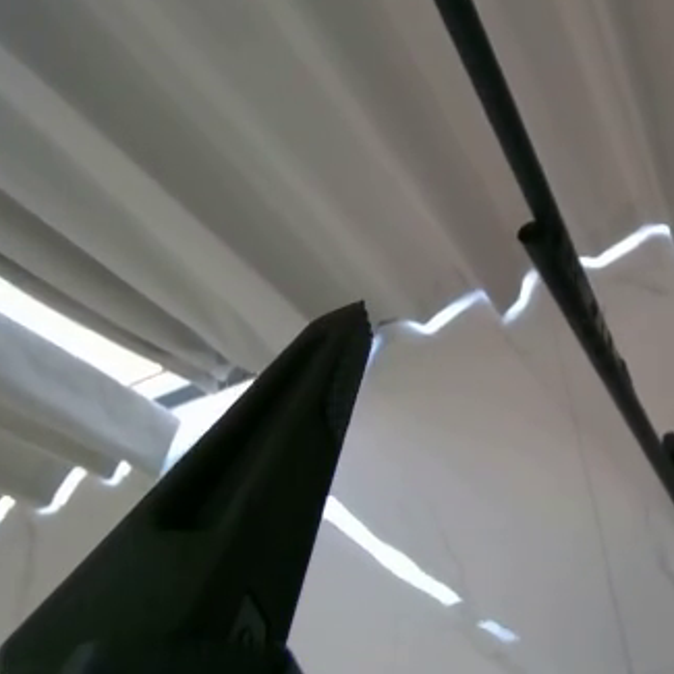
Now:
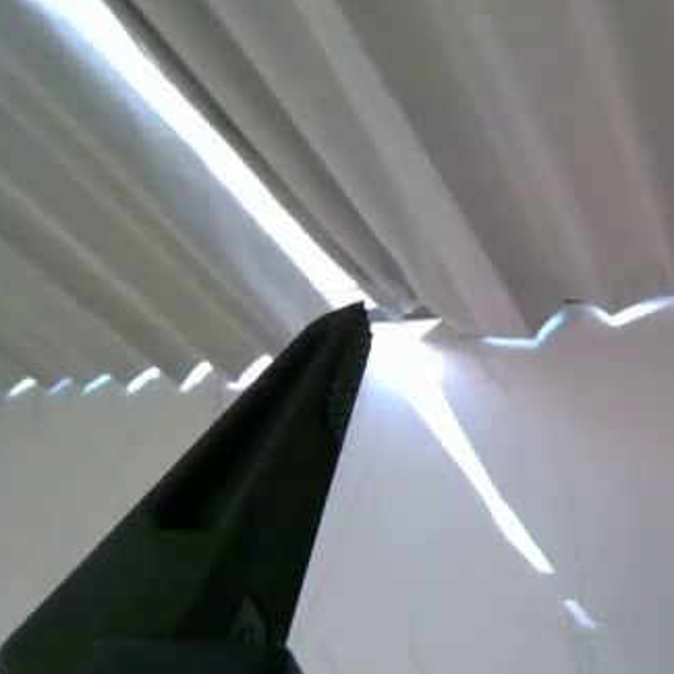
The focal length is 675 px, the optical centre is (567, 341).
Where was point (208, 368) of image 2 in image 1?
[10, 502]
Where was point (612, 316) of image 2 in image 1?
[426, 324]
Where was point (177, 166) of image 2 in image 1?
out of view
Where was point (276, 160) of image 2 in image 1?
[24, 256]
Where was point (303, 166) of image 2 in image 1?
[58, 255]
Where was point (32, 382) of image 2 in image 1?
out of view
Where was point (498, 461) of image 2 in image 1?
[352, 490]
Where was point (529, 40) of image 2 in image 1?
[258, 78]
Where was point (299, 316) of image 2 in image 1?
[104, 415]
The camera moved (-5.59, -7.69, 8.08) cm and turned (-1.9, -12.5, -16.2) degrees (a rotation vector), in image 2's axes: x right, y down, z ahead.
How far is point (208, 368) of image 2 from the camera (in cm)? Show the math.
Match in image 1: (10, 502)
Lens distortion: too large to triangulate
Depth ≈ 183.3 cm
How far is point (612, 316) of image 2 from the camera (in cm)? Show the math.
Match in image 1: (426, 324)
Lens distortion: small
Without the rotation = (426, 324) rotated by (1.9, 12.5, 16.2) degrees = (586, 285)
Shift in y = 285 - 316 = -31 px
Pixels from centre = 285 - 341 = -56 px
Depth = (focal length · move down - pixels from centre · move ahead) / shift = (675 · (-7.69) - (-56) · 8.08) / (-31) = (-5190.75 - (-452.48)) / (-31) = -4738.27 / (-31) = 152.8 cm
